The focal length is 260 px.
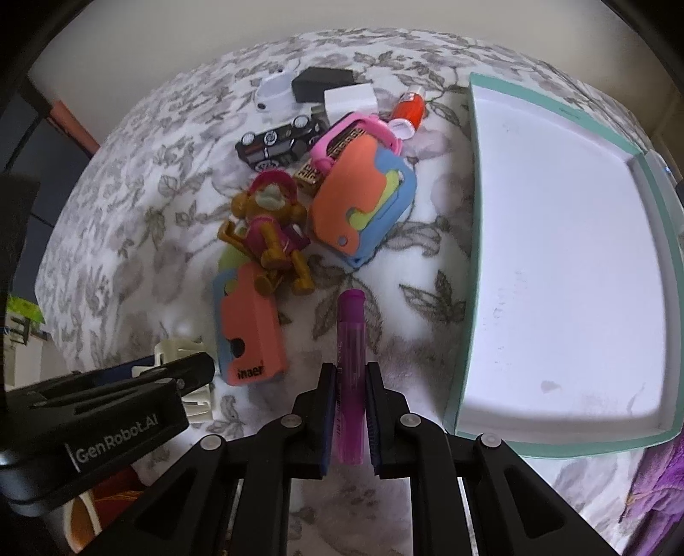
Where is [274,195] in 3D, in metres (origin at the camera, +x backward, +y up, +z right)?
(-0.138, 0.061, -0.042)

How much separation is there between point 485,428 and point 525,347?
5.0cm

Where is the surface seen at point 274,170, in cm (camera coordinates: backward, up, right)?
(-14.5, 8.1, -4.5)

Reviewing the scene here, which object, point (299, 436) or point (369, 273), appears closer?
point (299, 436)

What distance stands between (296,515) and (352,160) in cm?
20.8

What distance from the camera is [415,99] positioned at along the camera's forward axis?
165 millimetres

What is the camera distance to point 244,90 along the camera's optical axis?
0.829ft

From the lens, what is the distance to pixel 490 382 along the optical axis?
12.2 centimetres

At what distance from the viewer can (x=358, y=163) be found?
13.1 cm

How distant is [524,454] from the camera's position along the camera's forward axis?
84 millimetres

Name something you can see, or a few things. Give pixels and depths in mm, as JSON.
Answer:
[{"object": "purple marker", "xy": [351, 377], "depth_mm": 109}, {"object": "white tray", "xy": [563, 285], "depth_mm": 125}]

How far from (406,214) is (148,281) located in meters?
0.22

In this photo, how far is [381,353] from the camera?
0.456 ft

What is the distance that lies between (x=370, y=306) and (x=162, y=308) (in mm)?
164

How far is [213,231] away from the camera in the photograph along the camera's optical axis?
0.18 meters

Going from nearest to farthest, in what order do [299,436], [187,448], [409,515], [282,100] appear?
[299,436] → [409,515] → [187,448] → [282,100]

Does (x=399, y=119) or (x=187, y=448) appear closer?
(x=187, y=448)

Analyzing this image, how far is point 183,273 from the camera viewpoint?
0.585 feet
